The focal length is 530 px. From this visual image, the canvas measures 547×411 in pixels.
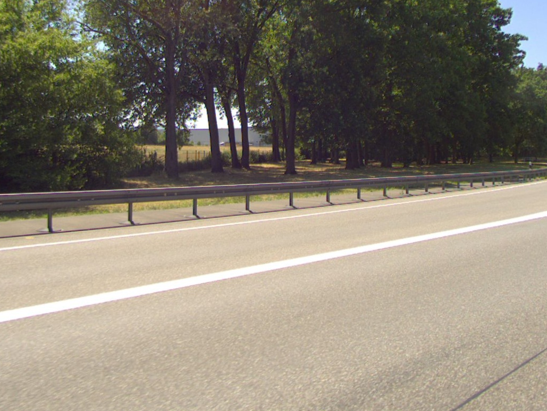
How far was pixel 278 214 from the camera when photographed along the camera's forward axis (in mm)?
13649

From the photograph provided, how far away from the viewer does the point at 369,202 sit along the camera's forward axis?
1781 centimetres

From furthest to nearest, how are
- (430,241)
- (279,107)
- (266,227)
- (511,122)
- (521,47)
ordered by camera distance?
1. (511,122)
2. (521,47)
3. (279,107)
4. (266,227)
5. (430,241)

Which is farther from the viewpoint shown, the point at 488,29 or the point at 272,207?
the point at 488,29

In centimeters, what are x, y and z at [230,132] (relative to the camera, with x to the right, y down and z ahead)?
(-388, -620, 4643)

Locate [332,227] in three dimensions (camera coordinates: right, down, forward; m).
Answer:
(1.20, 0.42, 11.24)

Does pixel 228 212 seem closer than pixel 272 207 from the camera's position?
Yes

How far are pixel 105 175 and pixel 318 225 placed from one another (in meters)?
13.3

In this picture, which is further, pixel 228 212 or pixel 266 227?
pixel 228 212

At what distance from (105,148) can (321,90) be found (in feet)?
52.2

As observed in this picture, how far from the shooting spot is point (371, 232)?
1065cm

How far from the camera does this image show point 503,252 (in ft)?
28.5

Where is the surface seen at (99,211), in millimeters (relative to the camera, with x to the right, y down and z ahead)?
(-4686, 164, 13860)

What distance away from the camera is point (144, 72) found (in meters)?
32.7

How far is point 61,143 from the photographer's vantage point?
71.1 ft

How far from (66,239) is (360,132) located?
27396 millimetres

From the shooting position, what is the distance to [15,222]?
11311mm

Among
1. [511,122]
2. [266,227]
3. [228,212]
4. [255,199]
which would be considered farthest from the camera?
[511,122]

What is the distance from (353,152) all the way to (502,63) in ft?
67.9

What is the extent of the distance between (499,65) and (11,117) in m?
59.5

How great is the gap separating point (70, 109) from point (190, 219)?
12987 mm

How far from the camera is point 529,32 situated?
58.7 meters

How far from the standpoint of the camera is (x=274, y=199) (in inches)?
719
